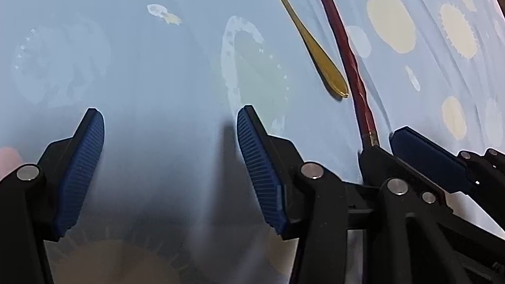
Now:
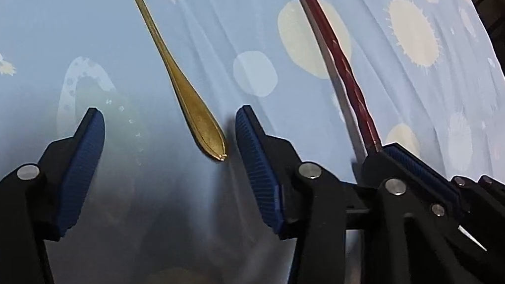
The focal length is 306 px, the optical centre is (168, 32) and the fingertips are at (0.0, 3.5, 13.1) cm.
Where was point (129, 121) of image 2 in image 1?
[278, 66]
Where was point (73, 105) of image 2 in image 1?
[233, 52]
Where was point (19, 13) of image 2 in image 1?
out of view
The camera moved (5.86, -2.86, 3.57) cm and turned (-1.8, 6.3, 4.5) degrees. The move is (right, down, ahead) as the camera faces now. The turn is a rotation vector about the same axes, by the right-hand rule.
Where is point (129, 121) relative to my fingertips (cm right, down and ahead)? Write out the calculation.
Same point in image 1: (278, 66)
Lens distortion: small
Corrected for the turn = (278, 66) rotated by (1.8, -6.3, -4.5) degrees = (243, 48)
Disparity in x = 243 - 129 = 114 px
Pixels from centre = 243 - 168 = 75 px
Depth = (focal length * move right - pixels from centre * move ahead) / disparity = (306 * 5.86 - 75 * 3.57) / 114 = (1793.16 - 267.75) / 114 = 1525.41 / 114 = 13.4 cm
Right of the camera ≈ -1.8 cm
Down from the camera ≈ 4.0 cm
From the fingertips = (right, down, depth) - fingertips = (-1.8, 4.0, 13.4) - (0.0, 3.5, 13.1) = (-1.8, 0.5, 0.3) cm
Would closing now pinch that exact spot? yes
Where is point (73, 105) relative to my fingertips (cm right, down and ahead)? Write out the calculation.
Same point in image 1: (233, 52)
Lens distortion: small
Corrected for the turn = (233, 52) rotated by (1.8, -6.3, -4.5) degrees = (199, 38)
Disparity in x = 199 - 73 = 126 px
Pixels from centre = 199 - 168 = 31 px
Depth = (focal length * move right - pixels from centre * move ahead) / disparity = (306 * 5.86 - 31 * 3.57) / 126 = (1793.16 - 110.67) / 126 = 1682.49 / 126 = 13.4 cm
Right of the camera ≈ -4.4 cm
Down from the camera ≈ 3.3 cm
From the fingertips = (right, down, depth) - fingertips = (-4.4, 3.3, 13.4) - (0.0, 3.5, 13.1) = (-4.4, -0.2, 0.3) cm
Would closing now pinch that exact spot? maybe
